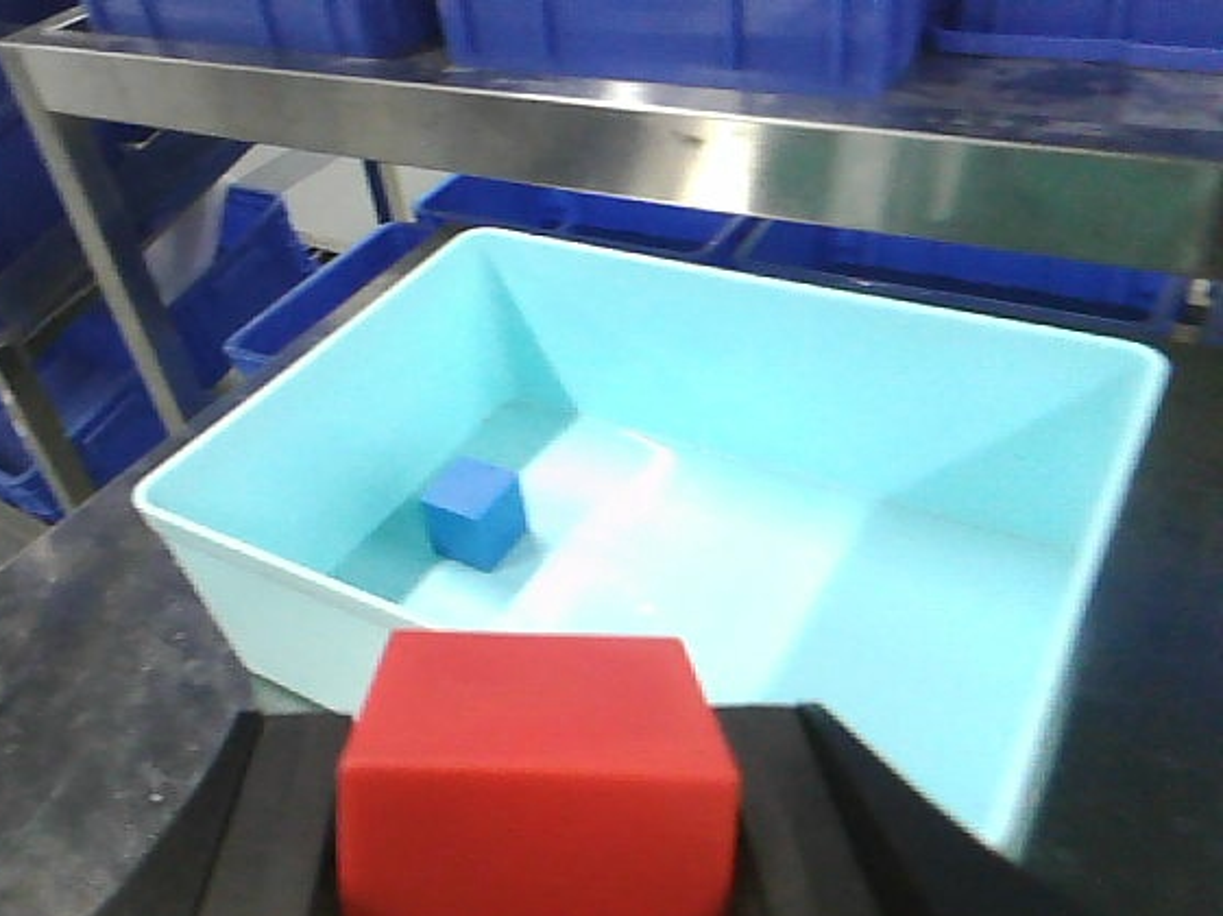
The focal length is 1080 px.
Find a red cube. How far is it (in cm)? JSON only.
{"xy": [537, 823], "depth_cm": 9.0}
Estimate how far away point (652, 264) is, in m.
0.50
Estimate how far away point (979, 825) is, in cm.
37.5
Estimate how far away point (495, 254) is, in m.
0.54
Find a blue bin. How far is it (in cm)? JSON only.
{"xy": [759, 44], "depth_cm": 65.1}
